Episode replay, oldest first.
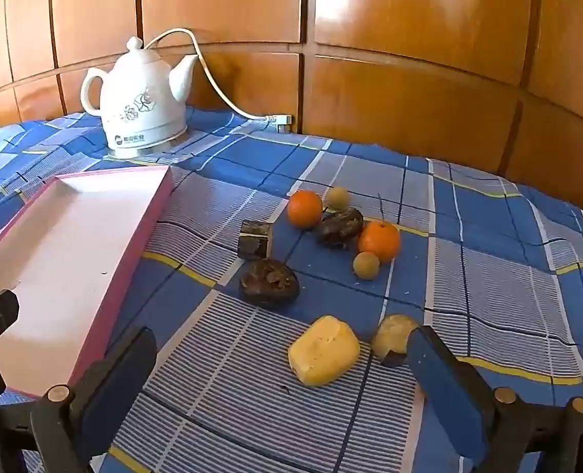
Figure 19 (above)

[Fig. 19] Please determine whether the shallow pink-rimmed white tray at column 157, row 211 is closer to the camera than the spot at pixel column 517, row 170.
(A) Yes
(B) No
A
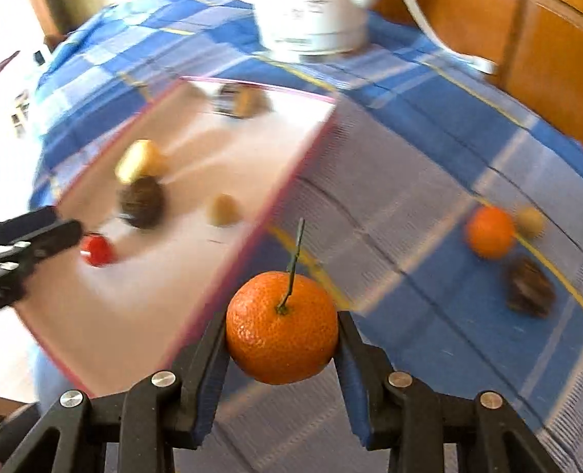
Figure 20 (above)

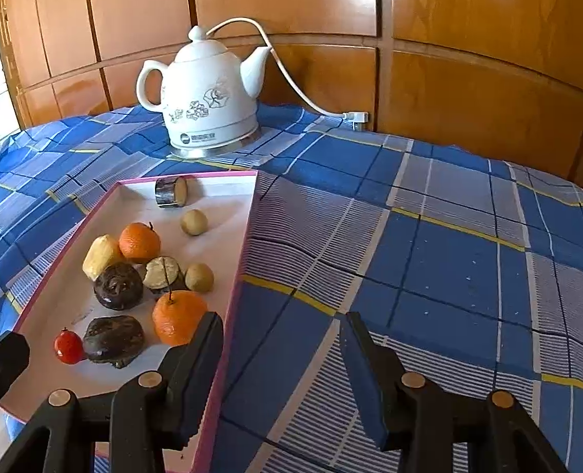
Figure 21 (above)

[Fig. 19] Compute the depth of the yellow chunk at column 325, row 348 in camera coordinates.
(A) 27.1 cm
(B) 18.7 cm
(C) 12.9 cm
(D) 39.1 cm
B
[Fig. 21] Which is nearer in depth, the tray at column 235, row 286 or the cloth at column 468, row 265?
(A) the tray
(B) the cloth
A
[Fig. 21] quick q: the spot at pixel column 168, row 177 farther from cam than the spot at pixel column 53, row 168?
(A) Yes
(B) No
B
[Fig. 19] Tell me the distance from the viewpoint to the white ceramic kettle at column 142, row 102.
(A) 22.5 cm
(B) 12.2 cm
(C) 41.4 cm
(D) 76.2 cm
C
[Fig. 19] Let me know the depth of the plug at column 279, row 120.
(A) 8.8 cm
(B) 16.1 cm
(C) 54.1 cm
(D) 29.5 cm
C
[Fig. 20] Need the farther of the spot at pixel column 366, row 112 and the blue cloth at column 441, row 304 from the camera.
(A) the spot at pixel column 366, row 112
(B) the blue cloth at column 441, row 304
A
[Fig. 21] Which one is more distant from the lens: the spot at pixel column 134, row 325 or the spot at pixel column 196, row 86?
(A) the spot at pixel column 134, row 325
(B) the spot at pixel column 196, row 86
B
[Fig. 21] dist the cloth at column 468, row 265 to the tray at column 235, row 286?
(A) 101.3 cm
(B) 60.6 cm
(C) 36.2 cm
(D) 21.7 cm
D
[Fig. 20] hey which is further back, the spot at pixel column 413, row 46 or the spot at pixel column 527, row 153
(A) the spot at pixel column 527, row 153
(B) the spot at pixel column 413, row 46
B
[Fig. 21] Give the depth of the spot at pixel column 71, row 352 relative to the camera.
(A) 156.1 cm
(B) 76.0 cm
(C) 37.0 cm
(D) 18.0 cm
D
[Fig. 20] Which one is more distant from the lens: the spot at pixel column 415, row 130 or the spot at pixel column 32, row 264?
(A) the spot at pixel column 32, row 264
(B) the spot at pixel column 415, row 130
B
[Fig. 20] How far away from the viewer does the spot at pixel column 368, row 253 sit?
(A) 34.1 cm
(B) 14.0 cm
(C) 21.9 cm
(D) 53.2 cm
C
